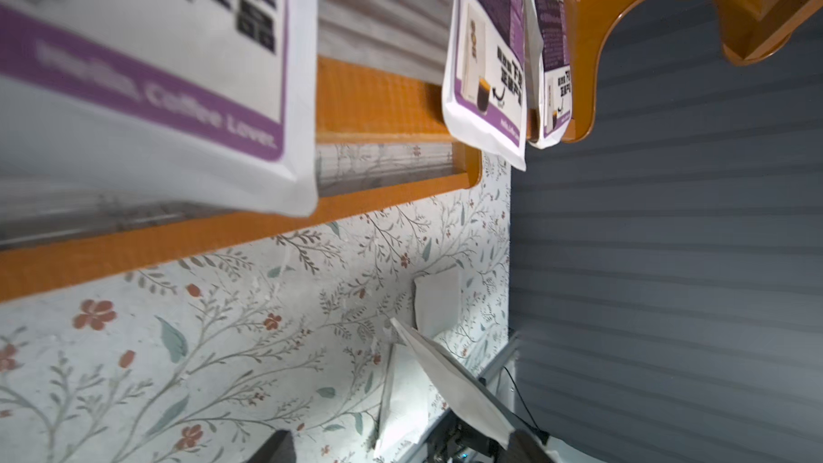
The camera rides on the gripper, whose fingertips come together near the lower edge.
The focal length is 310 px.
fingertips to the white bag near [485, 74] (cm): 3.9 right, 10.0 up, 9.6 forward
